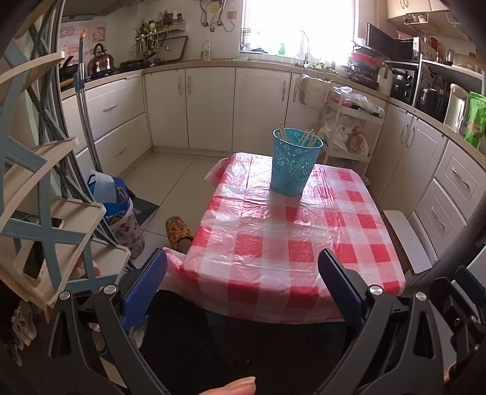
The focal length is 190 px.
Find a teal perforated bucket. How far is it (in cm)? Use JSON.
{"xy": [292, 162], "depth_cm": 44.5}
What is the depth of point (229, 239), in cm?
38.5
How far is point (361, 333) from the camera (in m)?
0.042
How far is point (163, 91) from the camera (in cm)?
119.7
